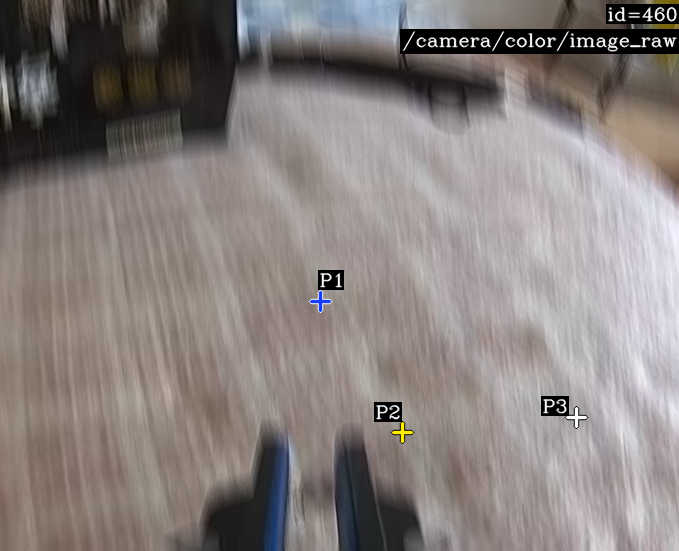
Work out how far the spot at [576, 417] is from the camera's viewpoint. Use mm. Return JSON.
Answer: {"answer_mm": 210}
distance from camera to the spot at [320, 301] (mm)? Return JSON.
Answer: {"answer_mm": 230}
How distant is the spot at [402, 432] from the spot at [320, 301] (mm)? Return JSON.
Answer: {"answer_mm": 71}
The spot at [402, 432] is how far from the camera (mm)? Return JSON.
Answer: {"answer_mm": 189}
